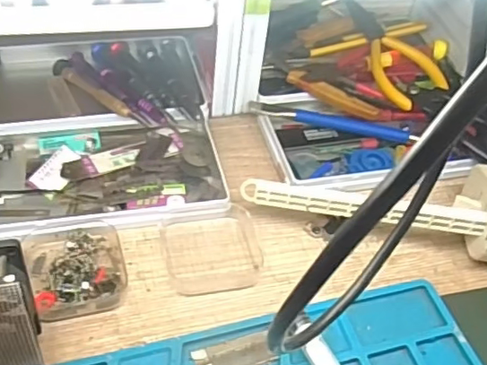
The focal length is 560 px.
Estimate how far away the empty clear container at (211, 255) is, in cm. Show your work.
Edges: (163, 255), (258, 241)
Physical size ≈ 6.4 cm
Size in pixels = √((258 - 163)² + (255 - 241)²) = 96 px
Depth = focal length · physical size / size in pixels = 560 · 6.4 / 96 = 37.3 cm
